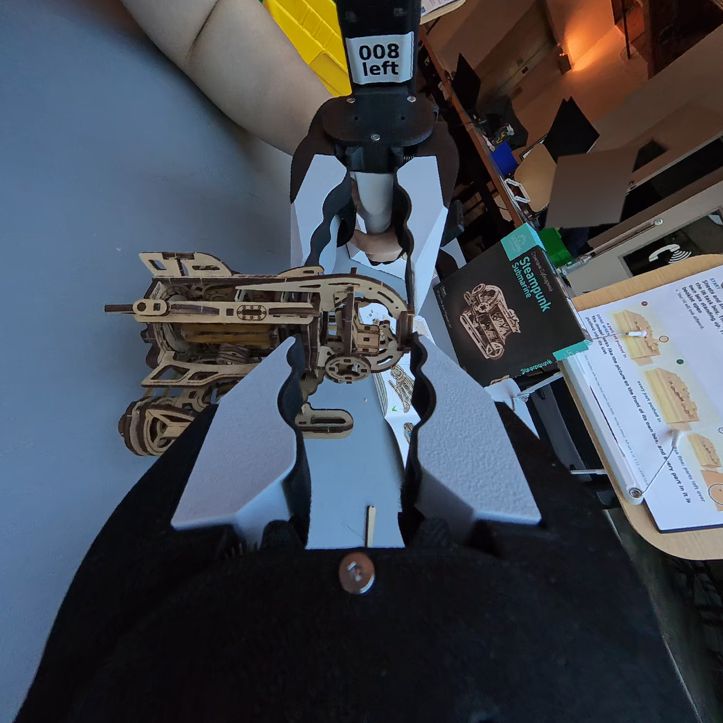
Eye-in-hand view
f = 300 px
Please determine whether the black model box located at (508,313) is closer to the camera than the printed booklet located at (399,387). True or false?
false
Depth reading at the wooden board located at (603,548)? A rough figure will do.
approx. 6 centimeters
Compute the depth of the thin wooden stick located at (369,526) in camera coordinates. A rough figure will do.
approx. 26 centimeters
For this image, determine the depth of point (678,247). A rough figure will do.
approx. 327 centimeters
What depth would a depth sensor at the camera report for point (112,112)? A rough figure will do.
approx. 25 centimeters
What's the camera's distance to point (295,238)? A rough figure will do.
approx. 17 centimeters
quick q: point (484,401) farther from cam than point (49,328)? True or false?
false
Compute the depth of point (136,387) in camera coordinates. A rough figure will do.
approx. 19 centimeters
